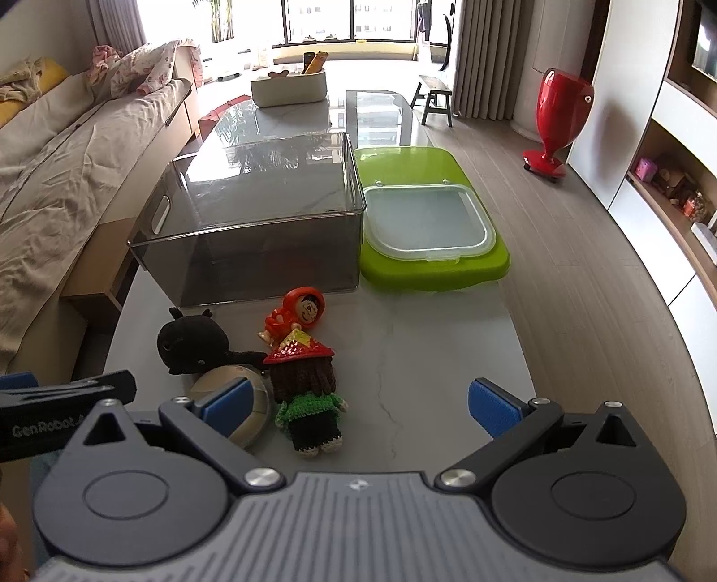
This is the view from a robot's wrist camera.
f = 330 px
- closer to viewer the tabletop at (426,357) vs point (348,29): The tabletop at (426,357)
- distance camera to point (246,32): 89 in
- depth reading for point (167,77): 45 in
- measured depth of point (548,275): 39 in
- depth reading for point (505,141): 62 in
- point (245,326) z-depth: 17 in
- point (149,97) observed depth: 42 in
